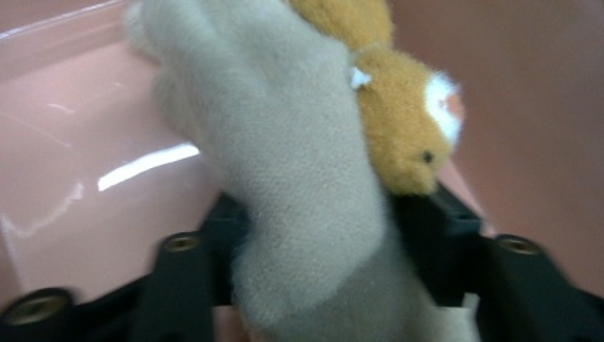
The distance from the camera to the pink bin located at column 87, row 177 is 12.5 cm.
The depth at the spot at column 324, row 74 is 8.4 cm.
Measured from the camera, the spot at column 512, row 220 sits behind the spot at column 425, row 280 by 5.3 cm.
Measured from the camera, the farther of the spot at column 195, row 178 and the spot at column 366, row 285 is the spot at column 195, row 178.
The distance of the spot at column 195, row 178 from the pink bin located at column 87, row 177 is about 4.3 cm.
Comparing the spot at column 365, row 103 and the spot at column 93, row 271, the smaller distance from the camera belongs to the spot at column 365, row 103.
Measured in 3D, the distance from the spot at column 366, row 285 to the spot at column 93, row 271 is 10.5 cm.
